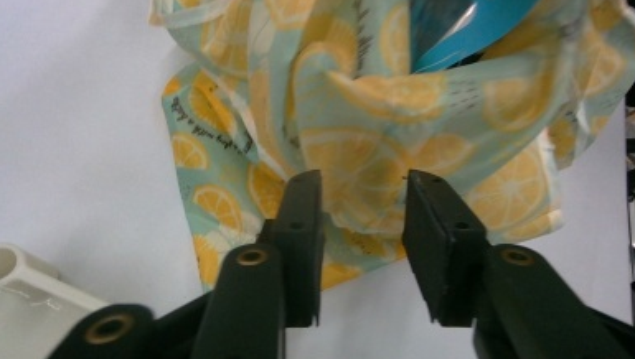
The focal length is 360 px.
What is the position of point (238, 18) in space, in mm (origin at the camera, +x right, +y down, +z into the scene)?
(-28, -58, 128)

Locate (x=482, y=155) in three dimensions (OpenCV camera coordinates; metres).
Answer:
(0.053, -0.008, 0.112)

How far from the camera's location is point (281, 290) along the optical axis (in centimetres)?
6.2

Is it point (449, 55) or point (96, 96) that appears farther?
point (96, 96)

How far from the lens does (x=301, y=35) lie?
0.099 meters

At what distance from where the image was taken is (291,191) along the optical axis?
0.307ft

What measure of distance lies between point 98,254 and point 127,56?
0.126 meters

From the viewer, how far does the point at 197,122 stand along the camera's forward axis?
0.187m

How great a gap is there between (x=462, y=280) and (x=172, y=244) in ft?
0.517

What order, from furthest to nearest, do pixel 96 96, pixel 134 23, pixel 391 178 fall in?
pixel 134 23
pixel 96 96
pixel 391 178

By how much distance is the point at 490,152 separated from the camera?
0.364ft

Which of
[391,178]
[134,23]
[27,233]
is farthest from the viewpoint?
[134,23]

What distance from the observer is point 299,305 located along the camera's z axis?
0.078 metres

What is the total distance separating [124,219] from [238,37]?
0.117 m

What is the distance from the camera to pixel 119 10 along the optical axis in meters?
0.243

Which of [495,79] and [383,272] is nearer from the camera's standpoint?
[495,79]

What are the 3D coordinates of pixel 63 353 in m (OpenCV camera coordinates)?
(-0.037, 0.025, 0.053)

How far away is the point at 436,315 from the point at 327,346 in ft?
0.400

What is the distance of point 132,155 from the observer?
0.673ft

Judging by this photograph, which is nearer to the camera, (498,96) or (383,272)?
(498,96)

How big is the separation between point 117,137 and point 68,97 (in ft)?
0.123

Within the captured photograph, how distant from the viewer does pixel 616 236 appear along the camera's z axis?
0.275m

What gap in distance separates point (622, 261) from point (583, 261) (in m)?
0.041
